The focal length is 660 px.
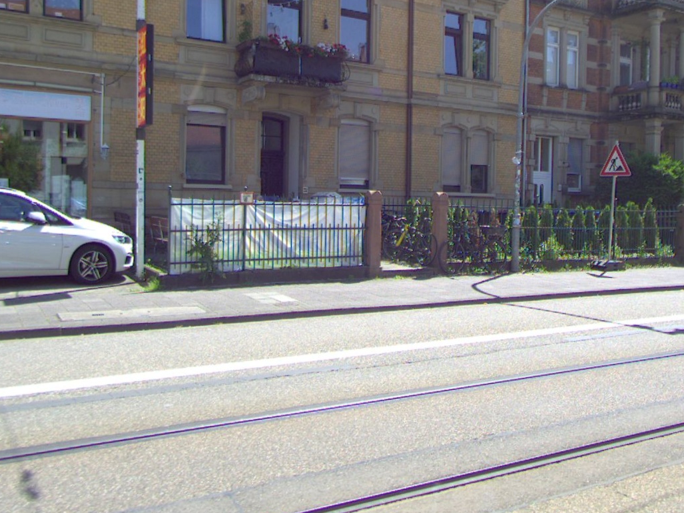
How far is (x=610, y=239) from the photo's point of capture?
16.8m

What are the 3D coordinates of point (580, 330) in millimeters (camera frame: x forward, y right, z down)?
(7897, 2827, 831)

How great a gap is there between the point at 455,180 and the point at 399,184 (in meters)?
2.27

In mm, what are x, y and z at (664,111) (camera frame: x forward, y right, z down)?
(23377, 11590, -5018)

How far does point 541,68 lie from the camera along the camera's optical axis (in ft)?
76.6

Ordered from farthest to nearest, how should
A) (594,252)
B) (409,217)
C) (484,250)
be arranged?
(594,252) → (409,217) → (484,250)

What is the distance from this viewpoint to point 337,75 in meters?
18.6

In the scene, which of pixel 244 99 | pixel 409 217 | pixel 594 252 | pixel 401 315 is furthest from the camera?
pixel 244 99

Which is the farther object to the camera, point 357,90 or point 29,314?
point 357,90

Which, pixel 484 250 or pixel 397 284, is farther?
pixel 484 250

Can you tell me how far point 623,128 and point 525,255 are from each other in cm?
1343

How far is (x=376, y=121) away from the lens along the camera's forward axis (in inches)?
778

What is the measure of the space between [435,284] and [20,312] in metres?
6.64

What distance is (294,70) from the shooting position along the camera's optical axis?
17.2 meters

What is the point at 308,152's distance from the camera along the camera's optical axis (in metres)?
18.8

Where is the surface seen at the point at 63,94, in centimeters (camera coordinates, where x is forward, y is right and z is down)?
(1519, -658, -368)

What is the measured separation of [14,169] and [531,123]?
19.5 meters

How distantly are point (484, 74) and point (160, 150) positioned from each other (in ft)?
37.1

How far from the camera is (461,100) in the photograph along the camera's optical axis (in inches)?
833

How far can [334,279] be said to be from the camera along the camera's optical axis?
11769 mm

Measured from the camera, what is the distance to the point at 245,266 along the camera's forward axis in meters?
11.6

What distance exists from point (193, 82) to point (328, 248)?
705 cm
